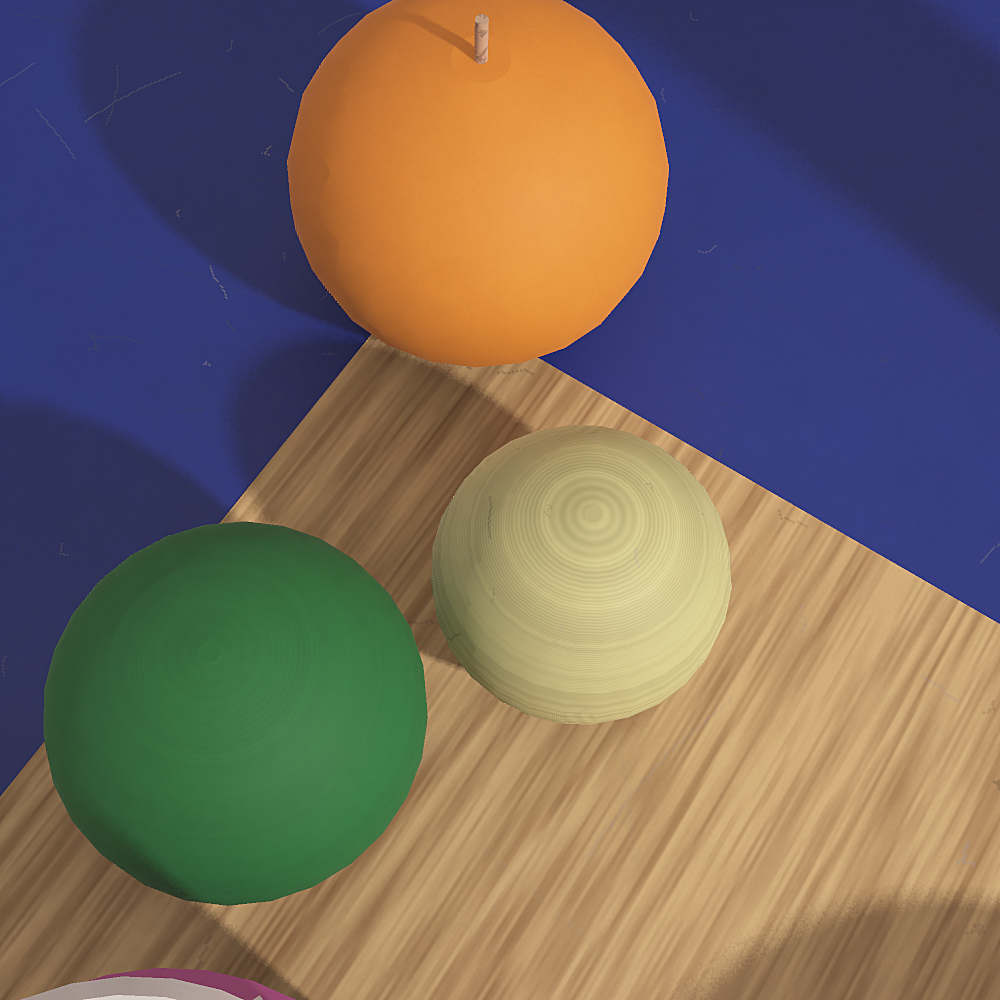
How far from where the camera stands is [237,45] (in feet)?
1.162

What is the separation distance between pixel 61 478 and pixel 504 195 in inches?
4.64

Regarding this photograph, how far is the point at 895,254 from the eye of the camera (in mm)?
334

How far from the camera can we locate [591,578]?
24.0 centimetres

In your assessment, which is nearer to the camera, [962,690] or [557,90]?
[557,90]

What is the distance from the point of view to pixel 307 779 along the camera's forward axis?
22.2 centimetres

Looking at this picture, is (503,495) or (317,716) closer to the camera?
(317,716)

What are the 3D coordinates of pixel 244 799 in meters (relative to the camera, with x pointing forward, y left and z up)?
(0.219, 0.040, -0.047)

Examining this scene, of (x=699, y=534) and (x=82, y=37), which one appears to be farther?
(x=82, y=37)

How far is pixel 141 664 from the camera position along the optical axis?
22.1 centimetres

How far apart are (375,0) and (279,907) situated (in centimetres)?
22.6

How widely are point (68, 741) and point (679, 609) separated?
104 millimetres

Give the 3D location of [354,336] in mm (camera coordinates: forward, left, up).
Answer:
(321, 33, 37)

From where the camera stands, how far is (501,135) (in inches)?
10.14

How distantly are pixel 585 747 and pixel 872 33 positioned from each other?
0.663 ft

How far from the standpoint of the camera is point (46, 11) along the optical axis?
357 millimetres

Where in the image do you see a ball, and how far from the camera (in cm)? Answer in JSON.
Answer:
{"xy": [235, 713], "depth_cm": 21.8}

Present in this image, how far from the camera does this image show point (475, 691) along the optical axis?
28.8 cm
